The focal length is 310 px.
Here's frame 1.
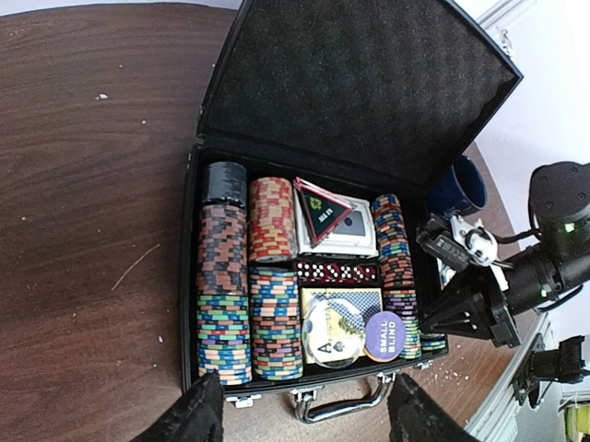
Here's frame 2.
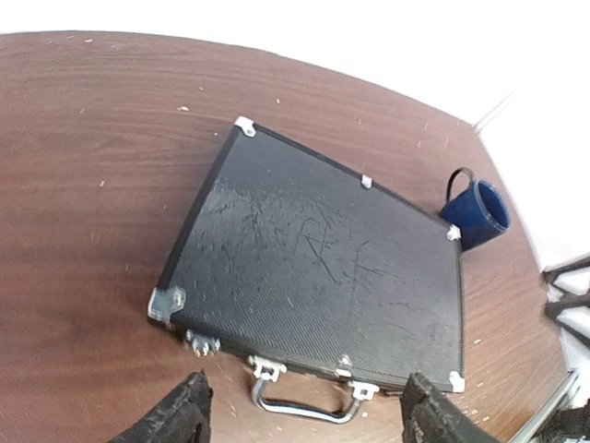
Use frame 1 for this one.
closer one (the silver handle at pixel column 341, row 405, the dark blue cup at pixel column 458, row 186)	the silver handle
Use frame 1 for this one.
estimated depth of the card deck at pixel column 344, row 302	27.1 centimeters
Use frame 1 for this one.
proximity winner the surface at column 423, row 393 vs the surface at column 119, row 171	the surface at column 423, row 393
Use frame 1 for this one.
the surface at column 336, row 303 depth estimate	26.8 centimeters
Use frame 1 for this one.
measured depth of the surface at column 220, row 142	25.3 centimeters
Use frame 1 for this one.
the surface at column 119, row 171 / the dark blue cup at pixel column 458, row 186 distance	37.4 centimeters
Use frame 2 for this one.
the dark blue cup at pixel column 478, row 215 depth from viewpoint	39.0 centimeters
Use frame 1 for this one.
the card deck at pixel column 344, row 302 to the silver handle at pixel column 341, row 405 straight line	10.4 centimeters
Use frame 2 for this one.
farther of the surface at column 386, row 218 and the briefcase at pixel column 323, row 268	the surface at column 386, row 218
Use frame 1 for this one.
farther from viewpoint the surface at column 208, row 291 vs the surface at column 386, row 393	the surface at column 386, row 393
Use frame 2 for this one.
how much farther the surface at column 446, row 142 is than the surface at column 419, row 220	26.7 centimeters
